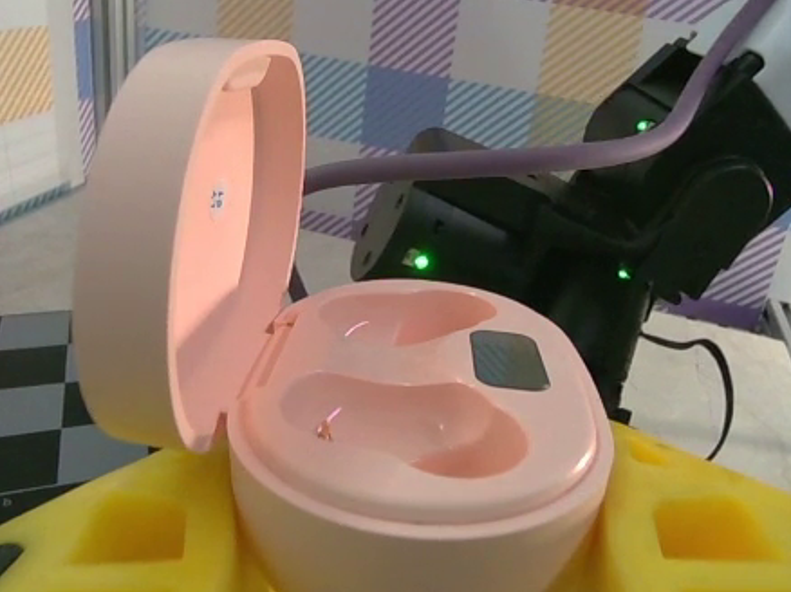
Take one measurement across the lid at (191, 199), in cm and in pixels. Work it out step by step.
Physical size ≈ 4.0 cm
Endpoints: (165, 445), (208, 39)
Size in the image = √((208 - 165)² + (445 - 39)²) = 408 px
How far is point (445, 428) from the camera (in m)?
0.074
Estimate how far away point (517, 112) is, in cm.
71.7
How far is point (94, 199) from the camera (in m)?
0.061
